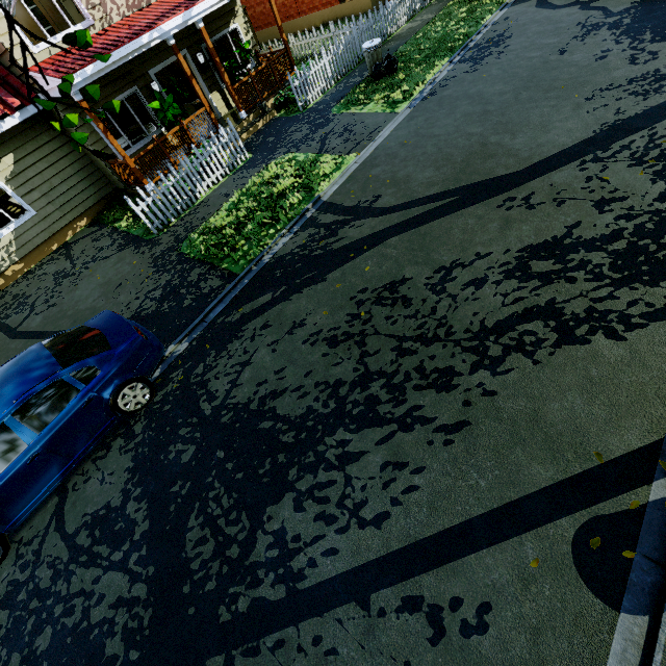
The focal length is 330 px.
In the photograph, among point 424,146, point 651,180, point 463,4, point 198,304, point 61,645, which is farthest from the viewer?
point 463,4

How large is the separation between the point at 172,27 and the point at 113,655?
13.8 metres

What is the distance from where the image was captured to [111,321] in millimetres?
5680

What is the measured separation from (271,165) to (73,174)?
275 inches

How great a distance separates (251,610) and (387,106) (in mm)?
11987

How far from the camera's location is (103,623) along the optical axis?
379cm

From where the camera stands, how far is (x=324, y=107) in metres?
11.5

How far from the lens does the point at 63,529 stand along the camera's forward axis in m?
4.74

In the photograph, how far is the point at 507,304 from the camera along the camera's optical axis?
460cm

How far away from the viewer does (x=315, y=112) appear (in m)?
11.5

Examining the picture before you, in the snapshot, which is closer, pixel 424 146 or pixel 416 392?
pixel 416 392

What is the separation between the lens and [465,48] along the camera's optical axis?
11.0m

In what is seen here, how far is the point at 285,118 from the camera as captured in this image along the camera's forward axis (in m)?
12.1

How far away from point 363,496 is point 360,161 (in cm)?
791

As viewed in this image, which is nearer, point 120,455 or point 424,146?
point 120,455

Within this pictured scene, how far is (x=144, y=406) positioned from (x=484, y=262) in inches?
238

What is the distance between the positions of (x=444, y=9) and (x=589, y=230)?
15.0m

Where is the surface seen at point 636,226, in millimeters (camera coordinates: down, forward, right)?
(-1501, 4688, 4270)

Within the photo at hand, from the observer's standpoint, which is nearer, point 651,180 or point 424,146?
point 651,180

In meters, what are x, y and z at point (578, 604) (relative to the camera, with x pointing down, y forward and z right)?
(2.21, 2.72, 2.00)

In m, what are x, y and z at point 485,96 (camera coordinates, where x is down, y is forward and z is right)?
(-6.02, 8.46, 3.87)

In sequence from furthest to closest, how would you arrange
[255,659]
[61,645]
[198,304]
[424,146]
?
[424,146] → [198,304] → [61,645] → [255,659]

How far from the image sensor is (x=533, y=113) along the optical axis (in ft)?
23.8
